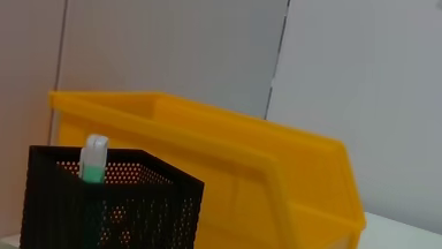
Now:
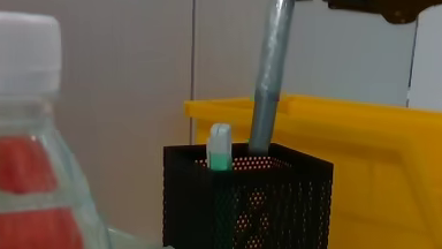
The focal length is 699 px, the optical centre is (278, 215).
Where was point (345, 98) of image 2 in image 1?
[210, 98]
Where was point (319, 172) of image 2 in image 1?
[190, 190]
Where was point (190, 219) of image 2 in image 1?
[54, 226]
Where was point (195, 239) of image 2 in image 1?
[58, 246]
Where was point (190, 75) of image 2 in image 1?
[56, 63]
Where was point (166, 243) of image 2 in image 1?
[24, 245]
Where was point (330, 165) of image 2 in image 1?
[201, 184]
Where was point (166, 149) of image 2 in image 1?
[32, 148]
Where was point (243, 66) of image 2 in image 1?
[112, 58]
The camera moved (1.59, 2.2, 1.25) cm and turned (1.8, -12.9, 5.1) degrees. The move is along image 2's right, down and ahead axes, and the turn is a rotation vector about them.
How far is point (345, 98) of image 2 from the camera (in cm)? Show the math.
In image 1: (210, 98)
Lens distortion: small
With the camera's turn undone = (210, 98) rotated by (-1.8, 12.9, -5.1) degrees = (359, 120)
Shift in y = 120 - 98 = 22 px
Pixels from centre = 120 - 215 = -95 px
Depth = (focal length × move down - pixels from centre × move ahead) / shift = (699 × 2.2 - (-95) × 1.25) / 22 = (1537.8 - (-118.75)) / 22 = 1656.55 / 22 = 75.3 cm
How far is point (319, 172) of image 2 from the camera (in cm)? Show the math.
In image 1: (190, 190)
Lens distortion: small
With the camera's turn undone = (190, 190) rotated by (-1.8, 12.9, -5.1) degrees = (347, 213)
Shift in y = 213 - 172 = 41 px
Pixels from centre = 213 - 215 = -2 px
Depth = (focal length × move down - pixels from centre × move ahead) / shift = (699 × 2.2 - (-2) × 1.25) / 41 = (1537.8 - (-2.5)) / 41 = 1540.3 / 41 = 37.6 cm
